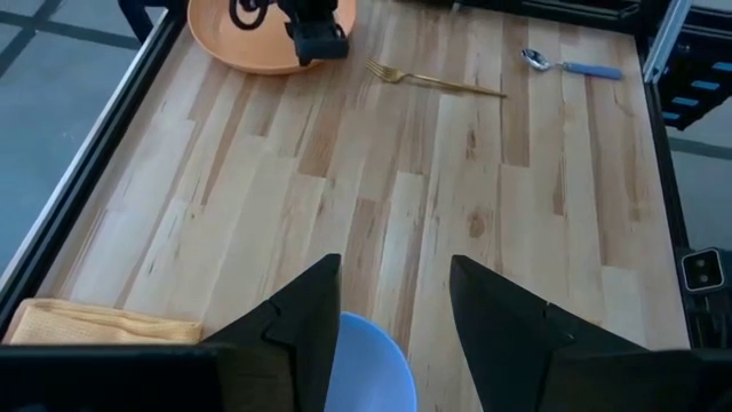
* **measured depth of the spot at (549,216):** 0.479 meters
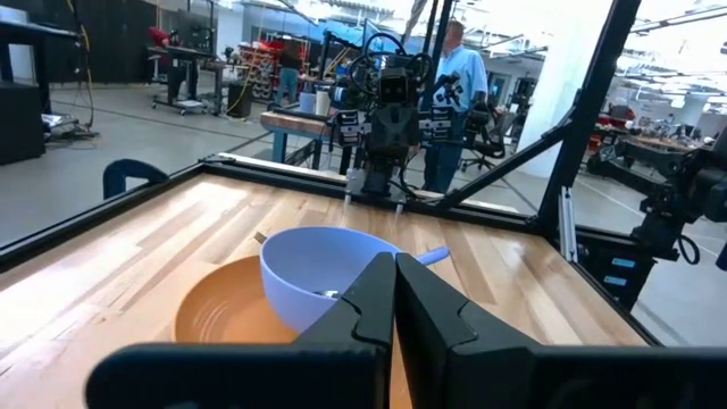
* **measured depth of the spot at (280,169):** 0.843 meters
